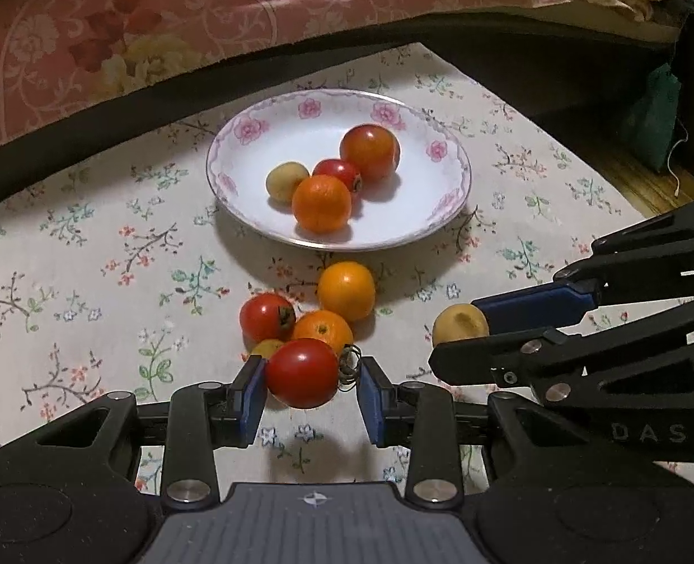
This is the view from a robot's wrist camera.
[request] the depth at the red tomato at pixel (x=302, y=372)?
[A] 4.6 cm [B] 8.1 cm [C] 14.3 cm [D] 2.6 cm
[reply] [C] 14.3 cm
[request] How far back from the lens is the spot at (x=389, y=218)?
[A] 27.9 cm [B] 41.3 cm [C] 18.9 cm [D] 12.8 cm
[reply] [A] 27.9 cm
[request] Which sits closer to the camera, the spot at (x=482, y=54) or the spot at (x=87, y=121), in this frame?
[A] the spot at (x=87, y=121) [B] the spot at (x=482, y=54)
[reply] [A] the spot at (x=87, y=121)
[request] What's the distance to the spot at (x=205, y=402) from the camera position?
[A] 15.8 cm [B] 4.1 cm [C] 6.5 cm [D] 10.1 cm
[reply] [D] 10.1 cm
